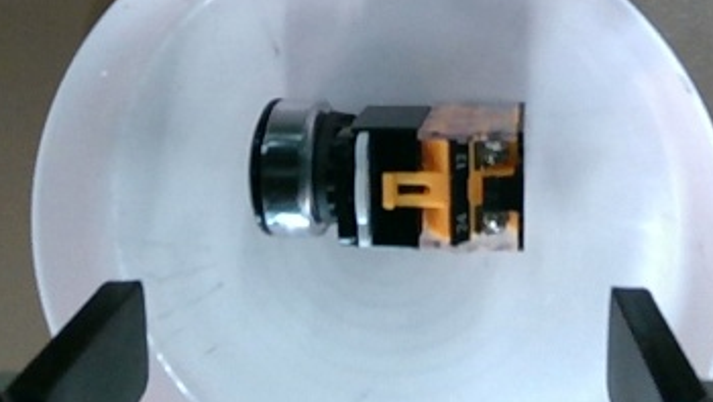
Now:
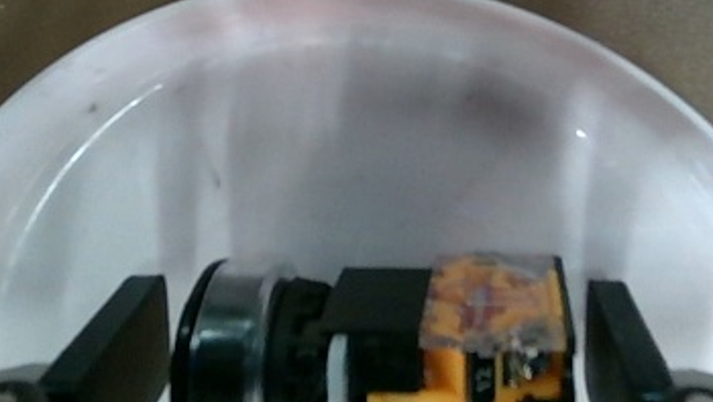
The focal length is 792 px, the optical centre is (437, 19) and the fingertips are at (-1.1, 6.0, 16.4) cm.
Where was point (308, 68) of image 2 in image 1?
out of view
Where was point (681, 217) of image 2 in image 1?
[611, 72]
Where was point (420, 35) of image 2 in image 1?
out of view
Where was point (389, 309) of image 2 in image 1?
[398, 120]
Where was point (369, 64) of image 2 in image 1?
out of view
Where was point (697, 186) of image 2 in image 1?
[622, 48]
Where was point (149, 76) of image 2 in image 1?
out of view
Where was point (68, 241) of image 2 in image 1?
[169, 94]
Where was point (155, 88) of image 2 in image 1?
out of view
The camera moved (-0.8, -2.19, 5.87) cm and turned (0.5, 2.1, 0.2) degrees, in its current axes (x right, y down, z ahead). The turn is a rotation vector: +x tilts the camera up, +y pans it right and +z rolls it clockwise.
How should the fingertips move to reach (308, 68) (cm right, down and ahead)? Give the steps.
Same point in image 1: out of view, so can't triangulate
Depth by eye: about 15.0 cm
Right of the camera = (x - centre x) * depth / focal length = (308 - 437) * 15.0 / 792 = -2.4 cm
Down from the camera = (y - centre y) * depth / focal length = (68 - 19) * 15.0 / 792 = 0.9 cm
Offset = (right, down, depth) - fingertips = (-2.4, 0.9, 15.0) - (-1.1, 6.0, 16.4) = (-1.3, -5.1, -1.4) cm
Would the fingertips close on that exact spot? no
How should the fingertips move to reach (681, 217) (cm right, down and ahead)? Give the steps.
Same point in image 1: (611, 72)
Lens distortion: small
With the camera's turn undone = (611, 72) rotated by (-0.5, -2.1, -0.2) degrees = (581, 78)
Parallax in y = 78 - 217 = -139 px
Pixels from centre = 78 - 19 = 59 px
Depth = (focal length * move down - pixels from centre * move ahead) / parallax = (792 * (-2.19) - 59 * 5.87) / (-139) = (-1734.48 - 346.33) / (-139) = -2080.81 / (-139) = 15.0 cm
Right of the camera = (x - centre x) * depth / focal length = (681 - 437) * 15.0 / 792 = 4.6 cm
Down from the camera = (y - centre y) * depth / focal length = (217 - 19) * 15.0 / 792 = 3.8 cm
Offset = (right, down, depth) - fingertips = (4.6, 3.8, 15.0) - (-1.1, 6.0, 16.4) = (5.7, -2.2, -1.4) cm
Would the fingertips close on that exact spot? no
